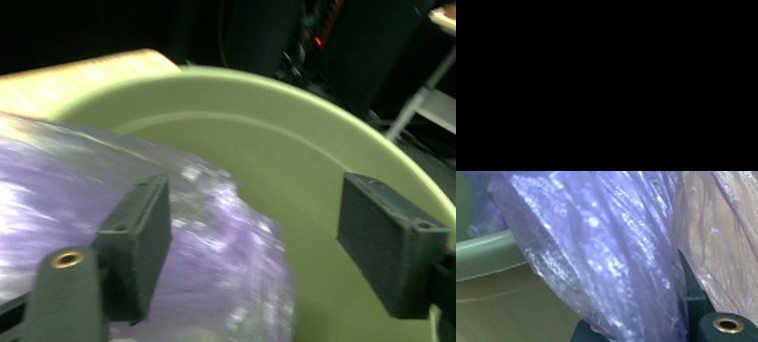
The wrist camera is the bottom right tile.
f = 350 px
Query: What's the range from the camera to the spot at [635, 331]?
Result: about 7.4 cm
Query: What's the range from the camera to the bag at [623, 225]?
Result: about 8.4 cm
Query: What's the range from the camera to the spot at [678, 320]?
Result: about 7.9 cm
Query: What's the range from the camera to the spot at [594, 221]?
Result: about 8.4 cm
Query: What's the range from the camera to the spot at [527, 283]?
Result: about 13.1 cm
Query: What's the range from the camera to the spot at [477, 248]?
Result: about 10.9 cm
